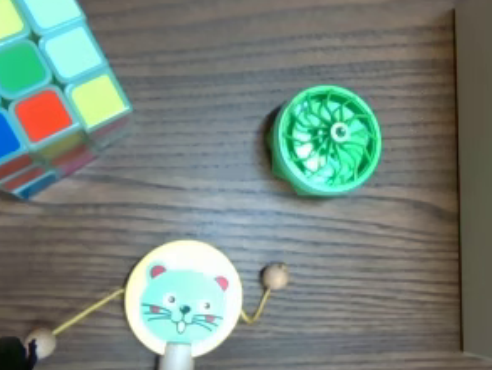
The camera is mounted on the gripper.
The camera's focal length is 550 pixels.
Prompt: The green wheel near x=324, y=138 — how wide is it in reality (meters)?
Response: Approximately 0.053 meters.

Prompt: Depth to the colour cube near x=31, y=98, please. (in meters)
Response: Its depth is about 0.187 meters.

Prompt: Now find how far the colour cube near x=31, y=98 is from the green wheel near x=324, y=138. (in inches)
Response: They're about 4.9 inches apart.

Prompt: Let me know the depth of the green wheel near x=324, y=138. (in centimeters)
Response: It's 25.3 centimeters away.

